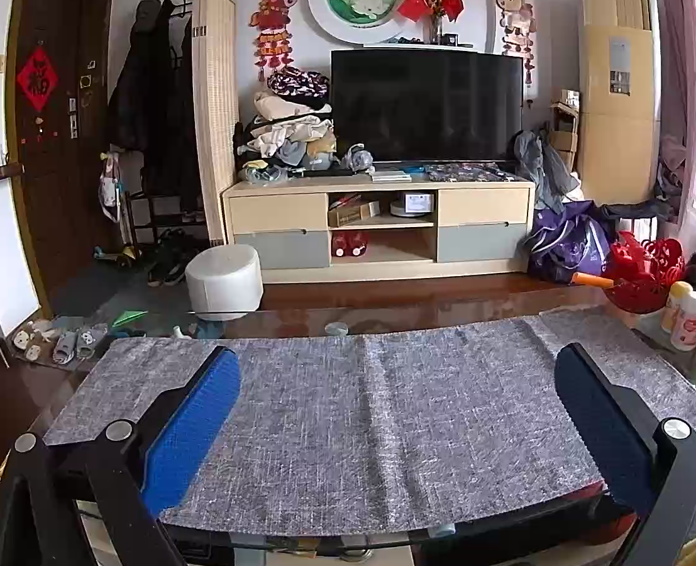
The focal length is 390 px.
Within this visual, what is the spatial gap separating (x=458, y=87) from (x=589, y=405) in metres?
2.15

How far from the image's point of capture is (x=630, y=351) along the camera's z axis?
546 millimetres

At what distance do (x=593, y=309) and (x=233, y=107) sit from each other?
6.207 ft

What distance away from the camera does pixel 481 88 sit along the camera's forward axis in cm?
185.6

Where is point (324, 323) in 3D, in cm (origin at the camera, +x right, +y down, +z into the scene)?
(-4.8, 8.2, 78.5)

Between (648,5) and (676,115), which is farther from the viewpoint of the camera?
(676,115)

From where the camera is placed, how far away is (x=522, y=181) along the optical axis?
5.426ft

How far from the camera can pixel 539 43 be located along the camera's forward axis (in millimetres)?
1813

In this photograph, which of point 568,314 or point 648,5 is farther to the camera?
point 648,5

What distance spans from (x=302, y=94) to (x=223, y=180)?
601mm

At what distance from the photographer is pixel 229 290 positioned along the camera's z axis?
142.6 centimetres

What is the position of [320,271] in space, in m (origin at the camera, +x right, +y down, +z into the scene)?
(-0.129, -0.055, 1.852)

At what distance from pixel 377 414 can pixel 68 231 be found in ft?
7.75

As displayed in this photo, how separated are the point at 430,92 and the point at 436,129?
0.21 m

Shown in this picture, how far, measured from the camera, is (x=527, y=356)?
23.40 inches

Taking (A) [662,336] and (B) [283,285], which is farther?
(B) [283,285]

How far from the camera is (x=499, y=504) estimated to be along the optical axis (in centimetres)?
35.1

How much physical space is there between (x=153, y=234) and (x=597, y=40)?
282.0cm

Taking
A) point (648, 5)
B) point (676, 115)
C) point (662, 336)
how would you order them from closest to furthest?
point (662, 336), point (648, 5), point (676, 115)

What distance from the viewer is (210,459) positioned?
441 mm

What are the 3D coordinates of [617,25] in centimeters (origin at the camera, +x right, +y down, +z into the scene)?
(140.4, -135.2, 134.0)

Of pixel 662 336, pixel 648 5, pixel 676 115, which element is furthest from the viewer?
pixel 676 115

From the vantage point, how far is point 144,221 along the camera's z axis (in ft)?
7.02
